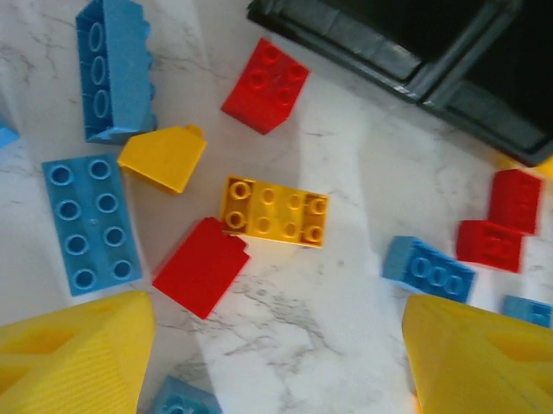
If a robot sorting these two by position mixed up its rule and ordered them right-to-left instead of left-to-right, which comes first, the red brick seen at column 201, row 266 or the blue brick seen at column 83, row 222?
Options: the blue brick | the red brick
the red brick
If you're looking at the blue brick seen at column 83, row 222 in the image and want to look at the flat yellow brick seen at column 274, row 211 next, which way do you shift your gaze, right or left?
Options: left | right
right
